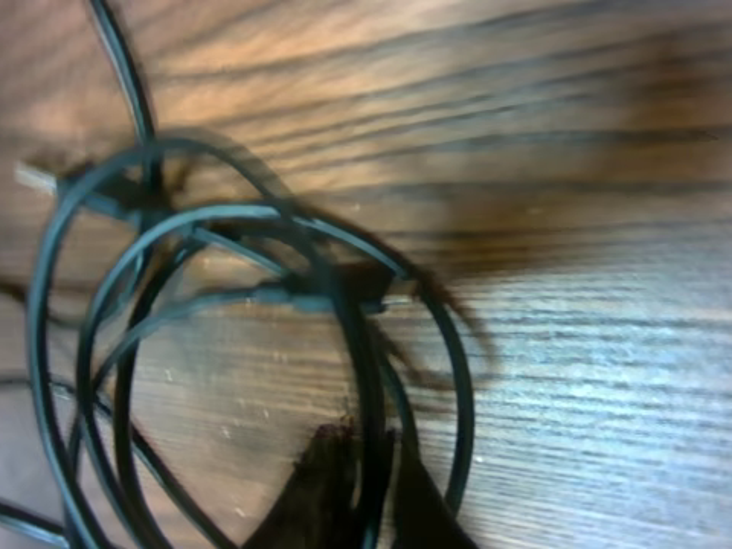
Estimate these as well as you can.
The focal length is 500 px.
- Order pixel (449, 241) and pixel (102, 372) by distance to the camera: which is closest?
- I'd say pixel (449, 241).
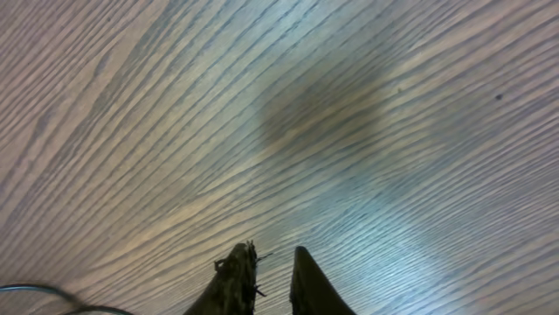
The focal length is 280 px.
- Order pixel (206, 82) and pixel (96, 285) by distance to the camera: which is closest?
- I'd say pixel (206, 82).
